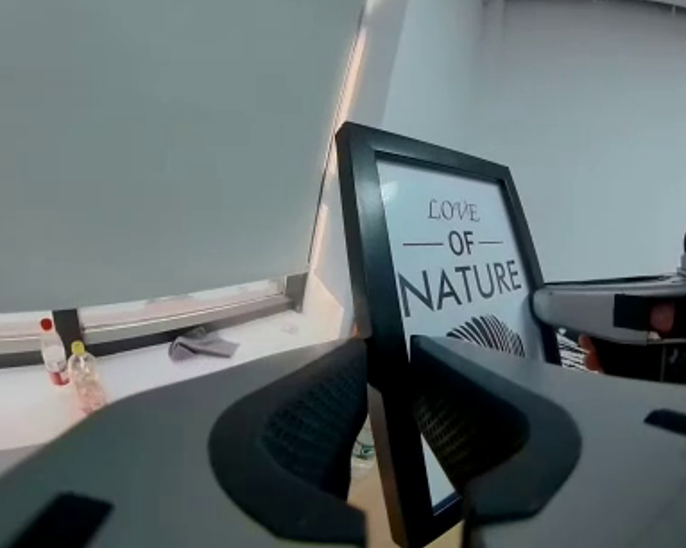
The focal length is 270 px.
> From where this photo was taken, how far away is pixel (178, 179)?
Looks like 82.5 centimetres.
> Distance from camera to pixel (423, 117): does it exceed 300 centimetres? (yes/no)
no
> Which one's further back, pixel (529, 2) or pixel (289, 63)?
That's pixel (529, 2).
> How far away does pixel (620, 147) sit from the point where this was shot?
The depth is 114.3 centimetres.
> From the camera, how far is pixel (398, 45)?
I'd say 90.5 centimetres.
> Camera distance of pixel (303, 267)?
141.5 centimetres, roughly.
